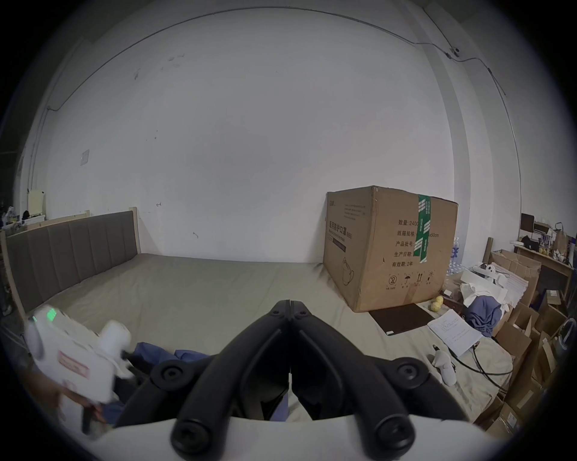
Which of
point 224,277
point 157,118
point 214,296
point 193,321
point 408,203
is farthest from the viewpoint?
point 157,118

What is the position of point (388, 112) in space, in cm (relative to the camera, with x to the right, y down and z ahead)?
(83.3, -98.3, 103.2)

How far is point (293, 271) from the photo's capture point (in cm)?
102.5

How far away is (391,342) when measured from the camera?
16.15 inches

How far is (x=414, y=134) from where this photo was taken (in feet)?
3.517

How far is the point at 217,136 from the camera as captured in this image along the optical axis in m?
1.017

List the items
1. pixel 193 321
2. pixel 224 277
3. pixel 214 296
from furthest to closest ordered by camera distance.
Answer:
1. pixel 224 277
2. pixel 214 296
3. pixel 193 321

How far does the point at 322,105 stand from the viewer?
1.015 m

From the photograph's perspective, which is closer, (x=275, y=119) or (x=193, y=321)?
(x=193, y=321)

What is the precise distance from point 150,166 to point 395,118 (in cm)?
204.0

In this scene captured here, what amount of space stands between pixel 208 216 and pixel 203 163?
0.383 m

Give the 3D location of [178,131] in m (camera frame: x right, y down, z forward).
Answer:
(-0.826, -0.752, 0.979)

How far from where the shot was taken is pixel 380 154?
110.2 centimetres

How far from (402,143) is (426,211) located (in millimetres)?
913

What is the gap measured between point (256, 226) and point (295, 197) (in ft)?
1.077

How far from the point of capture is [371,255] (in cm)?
57.1

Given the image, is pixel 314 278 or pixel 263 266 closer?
pixel 314 278

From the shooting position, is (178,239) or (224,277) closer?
(224,277)

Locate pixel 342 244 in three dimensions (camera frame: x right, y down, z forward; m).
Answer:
(0.272, 0.070, 0.835)

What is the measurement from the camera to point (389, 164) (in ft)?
3.678

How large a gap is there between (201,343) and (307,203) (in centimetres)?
99.5

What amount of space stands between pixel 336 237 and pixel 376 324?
513 millimetres

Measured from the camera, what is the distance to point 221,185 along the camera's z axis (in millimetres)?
1084
